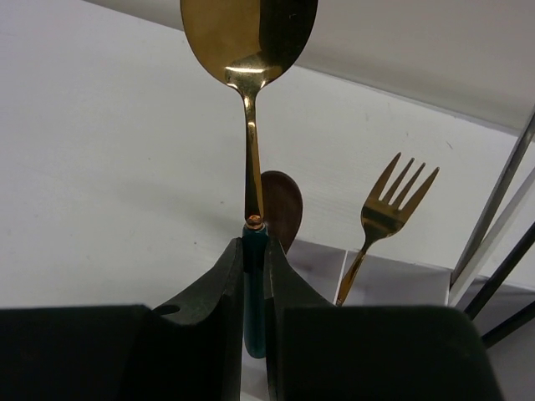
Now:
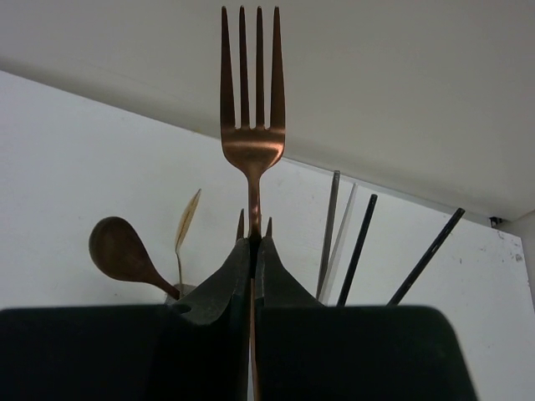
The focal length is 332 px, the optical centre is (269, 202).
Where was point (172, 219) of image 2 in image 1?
hidden
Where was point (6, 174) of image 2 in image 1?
[67, 111]
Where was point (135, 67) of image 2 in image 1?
out of view
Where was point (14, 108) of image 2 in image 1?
[66, 34]
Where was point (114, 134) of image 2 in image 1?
[176, 62]
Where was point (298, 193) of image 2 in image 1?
[389, 129]
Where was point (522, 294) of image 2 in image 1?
out of view
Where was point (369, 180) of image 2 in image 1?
[470, 113]
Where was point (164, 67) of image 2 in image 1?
out of view
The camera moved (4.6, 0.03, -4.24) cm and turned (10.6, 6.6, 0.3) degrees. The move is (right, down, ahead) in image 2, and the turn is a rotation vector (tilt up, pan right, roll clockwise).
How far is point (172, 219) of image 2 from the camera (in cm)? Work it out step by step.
Match in image 1: hidden, so can't triangulate
Depth by eye ≈ 34.1 cm
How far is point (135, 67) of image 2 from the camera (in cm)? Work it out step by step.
Match in image 1: out of view, so can't triangulate
Depth by eye ≈ 34.7 cm
